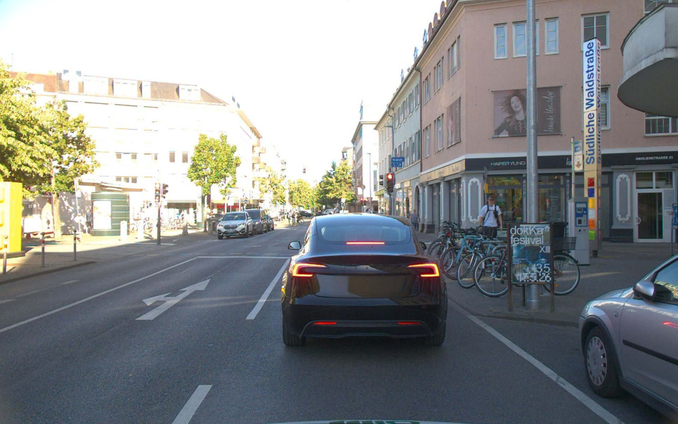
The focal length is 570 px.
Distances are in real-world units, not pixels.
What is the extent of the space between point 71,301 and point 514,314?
7.60 metres

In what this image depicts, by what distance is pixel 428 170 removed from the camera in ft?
121

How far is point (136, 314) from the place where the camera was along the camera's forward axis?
28.1 feet

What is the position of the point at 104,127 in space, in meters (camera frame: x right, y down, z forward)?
(-32.68, -10.48, 77.56)

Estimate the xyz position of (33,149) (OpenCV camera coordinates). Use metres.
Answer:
(-11.32, -2.03, 20.77)

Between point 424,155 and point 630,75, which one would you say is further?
point 424,155

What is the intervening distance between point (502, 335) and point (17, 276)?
12747 mm

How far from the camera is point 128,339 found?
22.6ft

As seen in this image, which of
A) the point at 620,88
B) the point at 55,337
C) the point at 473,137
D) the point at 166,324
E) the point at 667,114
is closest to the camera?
the point at 55,337

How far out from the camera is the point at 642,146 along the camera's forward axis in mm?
25001

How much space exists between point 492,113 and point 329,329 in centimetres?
2320

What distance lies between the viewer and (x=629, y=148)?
82.3 ft

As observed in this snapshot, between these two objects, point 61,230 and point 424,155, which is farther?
point 424,155

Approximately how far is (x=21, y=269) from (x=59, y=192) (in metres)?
25.9

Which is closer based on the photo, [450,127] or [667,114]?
[667,114]

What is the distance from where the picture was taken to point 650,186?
2588cm

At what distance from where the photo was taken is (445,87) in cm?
3207

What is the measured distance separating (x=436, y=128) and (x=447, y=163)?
3908 millimetres

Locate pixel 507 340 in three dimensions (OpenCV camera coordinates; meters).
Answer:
(1.91, 1.48, 6.70)

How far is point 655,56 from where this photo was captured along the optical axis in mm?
9091

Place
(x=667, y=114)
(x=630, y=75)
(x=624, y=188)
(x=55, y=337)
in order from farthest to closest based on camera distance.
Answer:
(x=624, y=188), (x=667, y=114), (x=630, y=75), (x=55, y=337)

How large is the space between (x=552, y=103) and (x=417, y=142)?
651 inches

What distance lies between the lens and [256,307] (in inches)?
358
